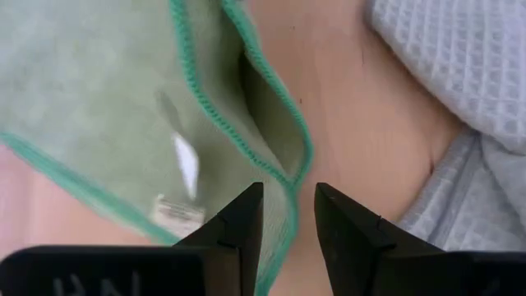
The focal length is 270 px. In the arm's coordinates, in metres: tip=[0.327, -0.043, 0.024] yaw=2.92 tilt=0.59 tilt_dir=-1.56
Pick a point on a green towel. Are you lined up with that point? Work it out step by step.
Green towel: pixel (113, 85)
Going straight down, the gripper lands at: (294, 200)
Error right in the image ≈ -0.113 m
Error up in the image ≈ 0.074 m
Image right, in the arm's axes = (cos(yaw), sin(yaw)) = (cos(2.92), sin(2.92)) = (-0.976, 0.220)
Image up, in the arm's axes = (-sin(yaw), cos(yaw)) = (-0.220, -0.976)
Move = error right · image right + error up · image up = -0.113 · (-0.976, 0.220) + 0.074 · (-0.220, -0.976) = (0.094, -0.097) m
New position = tip + move = (0.327, -0.043) + (0.094, -0.097) = (0.421, -0.140) m
Length of the move = √(0.094² + (-0.097)²) = 0.135 m
Lined up (within 0.02 m)? 0.135 ≥ 0.02, so no
